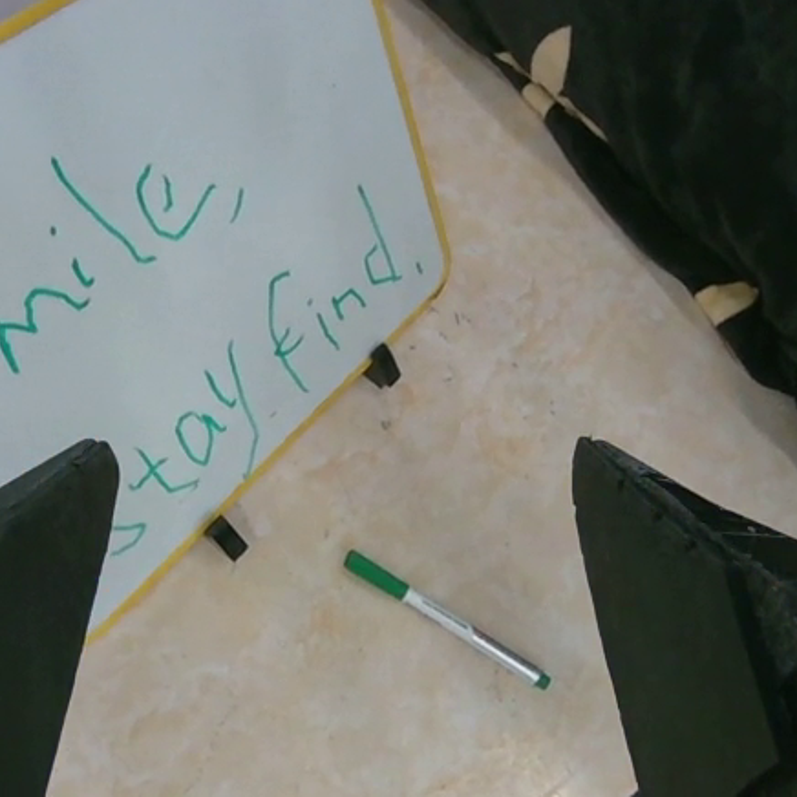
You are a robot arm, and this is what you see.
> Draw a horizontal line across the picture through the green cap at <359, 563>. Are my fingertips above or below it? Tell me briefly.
In the picture, the fingertips are above the green cap at <359, 563>.
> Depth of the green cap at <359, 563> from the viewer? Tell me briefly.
The green cap at <359, 563> appears at a camera distance of 48cm.
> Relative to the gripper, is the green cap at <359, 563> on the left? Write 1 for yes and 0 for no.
0
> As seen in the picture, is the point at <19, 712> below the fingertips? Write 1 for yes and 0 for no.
1.
